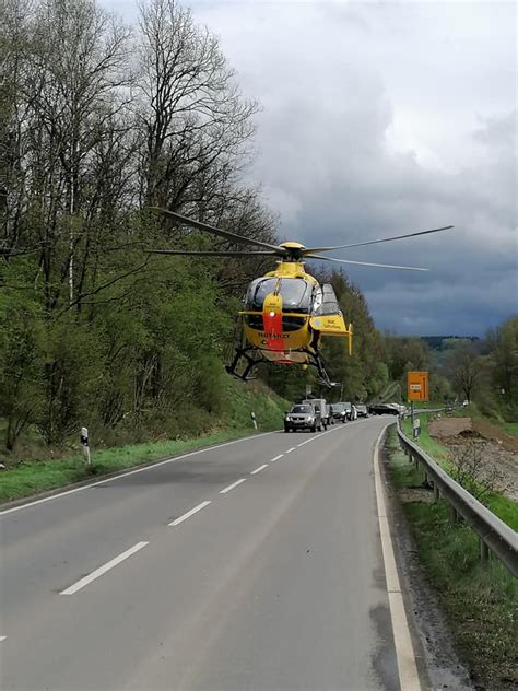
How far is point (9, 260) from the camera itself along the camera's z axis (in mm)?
20266

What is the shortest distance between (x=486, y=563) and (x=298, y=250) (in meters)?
12.9

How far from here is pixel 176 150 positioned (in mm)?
35875

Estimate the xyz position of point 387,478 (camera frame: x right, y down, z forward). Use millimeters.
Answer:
(3248, 3359, 18578)

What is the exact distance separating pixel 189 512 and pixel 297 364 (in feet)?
26.2

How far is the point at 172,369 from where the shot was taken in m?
33.9

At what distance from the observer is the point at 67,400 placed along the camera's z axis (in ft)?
76.7

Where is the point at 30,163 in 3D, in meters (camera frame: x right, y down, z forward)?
(-7.22, -5.74, 23.16)

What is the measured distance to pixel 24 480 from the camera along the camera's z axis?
15.3 metres

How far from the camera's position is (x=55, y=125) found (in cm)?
2464

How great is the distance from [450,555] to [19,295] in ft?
47.6

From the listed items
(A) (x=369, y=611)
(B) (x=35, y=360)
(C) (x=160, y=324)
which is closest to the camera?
(A) (x=369, y=611)

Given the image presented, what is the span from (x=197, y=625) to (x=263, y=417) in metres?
48.2

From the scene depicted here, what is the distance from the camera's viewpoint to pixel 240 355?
18.6 metres

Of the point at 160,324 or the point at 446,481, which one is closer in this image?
the point at 446,481

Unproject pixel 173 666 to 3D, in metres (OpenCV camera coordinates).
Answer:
(-0.59, 2.20, 5.04)

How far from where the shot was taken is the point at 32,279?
2133cm

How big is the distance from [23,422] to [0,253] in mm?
5452

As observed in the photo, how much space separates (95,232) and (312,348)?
8.88 meters

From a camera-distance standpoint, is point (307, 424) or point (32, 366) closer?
point (32, 366)

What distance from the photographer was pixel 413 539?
10117mm

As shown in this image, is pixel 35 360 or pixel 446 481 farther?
pixel 35 360

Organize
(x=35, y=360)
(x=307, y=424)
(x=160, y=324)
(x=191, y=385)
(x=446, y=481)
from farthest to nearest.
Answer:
(x=307, y=424) > (x=191, y=385) > (x=160, y=324) > (x=35, y=360) > (x=446, y=481)
